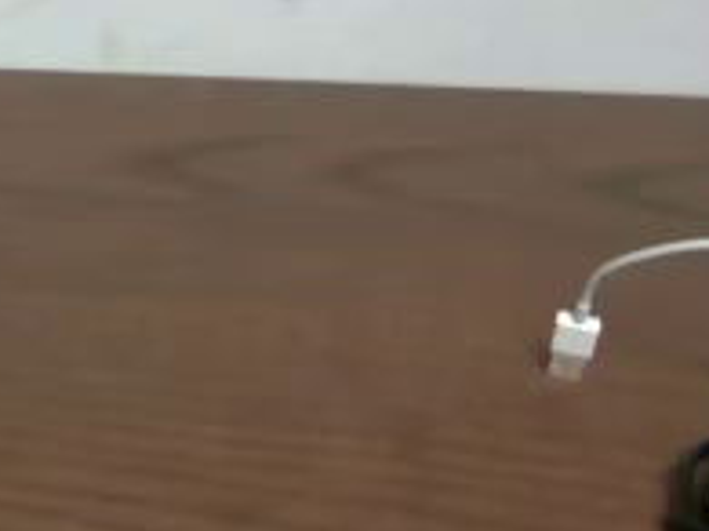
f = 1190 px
Along the viewing direction, how far away is point (x=438, y=129)? Answer in a sentence.

I'd say 0.584m.

Point (x=310, y=136) vs point (x=107, y=467): how much deeper into the scene is the first? Tell me briefly.

Roughly 0.213m farther from the camera.

Given point (x=561, y=372) and point (x=365, y=45), return the one farther from the camera. Answer in a sentence.

It would be point (x=365, y=45).

how far is point (x=310, y=136) from point (x=627, y=125) in real life
Tell me briefly.

~0.153m

Estimate depth: point (x=627, y=125). Answer in a sentence.

It's 0.608m away.

Estimate, in the real 3D scene, the distance from point (x=561, y=372) to point (x=365, y=45). Tell me briefly.

Roughly 0.247m in a straight line.

What is the Euclidean distance between point (x=369, y=427) and point (x=107, y=467)? Answer in a sentence.

That's roughly 0.086m.

depth from camera for point (x=369, y=427)
Tell me briefly.

About 0.389m.

